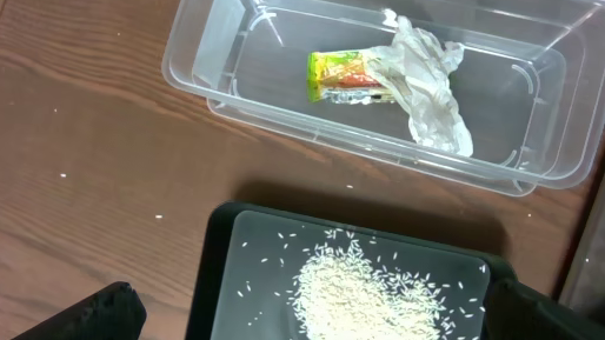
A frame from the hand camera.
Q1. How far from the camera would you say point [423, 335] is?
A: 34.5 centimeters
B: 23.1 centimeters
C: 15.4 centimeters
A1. A

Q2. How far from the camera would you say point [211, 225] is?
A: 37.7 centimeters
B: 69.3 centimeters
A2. A

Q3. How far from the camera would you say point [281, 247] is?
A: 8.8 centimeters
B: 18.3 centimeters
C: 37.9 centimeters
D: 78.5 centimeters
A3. C

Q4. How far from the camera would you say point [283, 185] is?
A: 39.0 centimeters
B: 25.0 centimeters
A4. A

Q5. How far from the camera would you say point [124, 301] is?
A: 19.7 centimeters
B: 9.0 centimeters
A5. B

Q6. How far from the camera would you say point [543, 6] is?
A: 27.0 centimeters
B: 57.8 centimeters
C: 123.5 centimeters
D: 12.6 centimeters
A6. A

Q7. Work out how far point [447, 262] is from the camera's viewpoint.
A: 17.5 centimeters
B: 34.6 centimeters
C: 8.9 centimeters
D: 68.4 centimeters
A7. B

